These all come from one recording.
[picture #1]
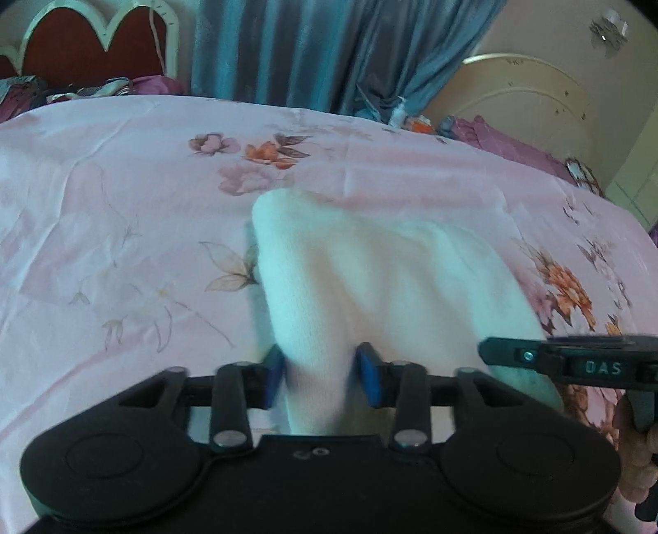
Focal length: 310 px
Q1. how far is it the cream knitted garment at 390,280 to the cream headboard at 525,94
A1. approx. 75.2 inches

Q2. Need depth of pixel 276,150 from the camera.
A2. approx. 11.9 inches

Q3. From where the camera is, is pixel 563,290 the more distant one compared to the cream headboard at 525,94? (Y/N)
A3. N

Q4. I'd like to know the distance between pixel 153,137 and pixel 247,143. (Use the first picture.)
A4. approx. 4.3 inches

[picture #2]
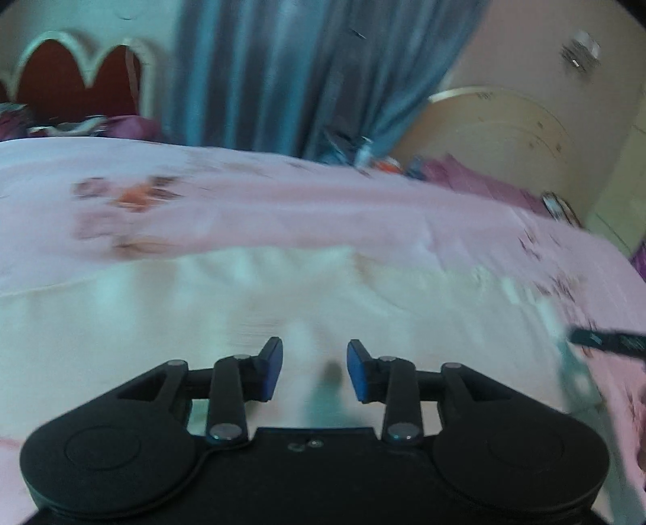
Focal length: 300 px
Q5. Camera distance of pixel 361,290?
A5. approx. 9.6 inches

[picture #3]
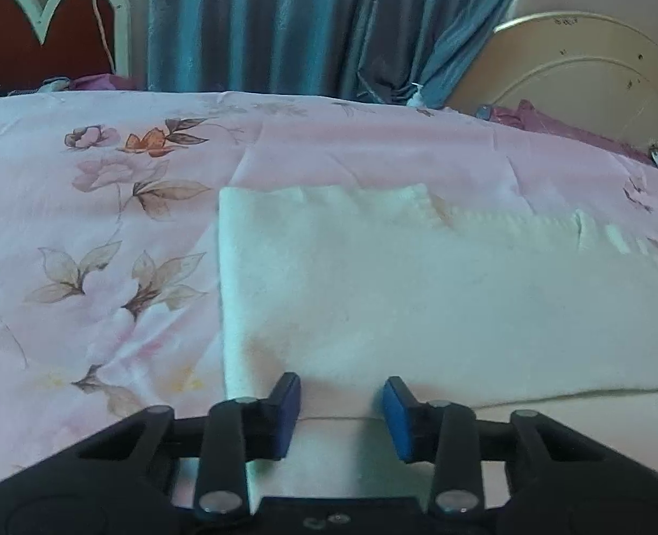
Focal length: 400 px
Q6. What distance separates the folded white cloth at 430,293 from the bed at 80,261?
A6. approx. 7.8 inches

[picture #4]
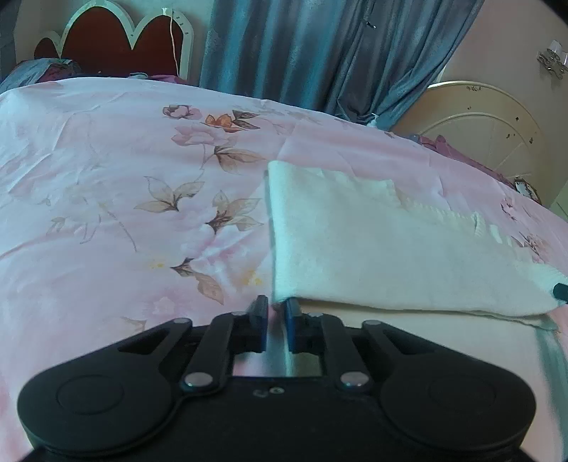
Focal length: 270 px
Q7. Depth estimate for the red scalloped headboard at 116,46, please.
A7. approx. 41.9 inches

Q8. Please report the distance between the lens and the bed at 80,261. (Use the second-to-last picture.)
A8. approx. 7.8 inches

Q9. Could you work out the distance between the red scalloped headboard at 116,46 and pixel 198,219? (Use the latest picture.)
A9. approx. 68.6 inches

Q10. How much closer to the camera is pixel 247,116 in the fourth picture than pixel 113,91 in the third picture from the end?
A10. 28.3 inches

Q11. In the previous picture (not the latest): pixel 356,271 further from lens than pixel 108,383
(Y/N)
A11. Y

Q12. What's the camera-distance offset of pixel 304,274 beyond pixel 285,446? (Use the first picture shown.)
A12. approx. 4.4 inches

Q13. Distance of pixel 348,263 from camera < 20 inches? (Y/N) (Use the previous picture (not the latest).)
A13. Y

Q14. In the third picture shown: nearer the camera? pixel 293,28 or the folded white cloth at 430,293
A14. the folded white cloth at 430,293

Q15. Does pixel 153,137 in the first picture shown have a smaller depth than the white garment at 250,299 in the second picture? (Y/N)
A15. N

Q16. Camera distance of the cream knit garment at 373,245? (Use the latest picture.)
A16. approx. 8.3 inches

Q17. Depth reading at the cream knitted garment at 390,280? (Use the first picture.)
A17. approx. 7.7 inches

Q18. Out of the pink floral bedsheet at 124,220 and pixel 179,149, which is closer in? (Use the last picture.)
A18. the pink floral bedsheet at 124,220

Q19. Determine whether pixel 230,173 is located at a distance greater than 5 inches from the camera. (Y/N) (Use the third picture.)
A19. Y

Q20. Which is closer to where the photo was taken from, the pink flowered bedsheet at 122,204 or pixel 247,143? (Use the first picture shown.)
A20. the pink flowered bedsheet at 122,204

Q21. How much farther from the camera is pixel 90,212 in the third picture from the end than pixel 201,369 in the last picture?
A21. 6.2 inches

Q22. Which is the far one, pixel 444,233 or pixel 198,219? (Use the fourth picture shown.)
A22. pixel 444,233

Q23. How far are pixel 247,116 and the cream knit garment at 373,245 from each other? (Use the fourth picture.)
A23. approx. 9.4 inches

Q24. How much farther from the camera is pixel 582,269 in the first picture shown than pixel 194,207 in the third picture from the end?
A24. 2.3 inches

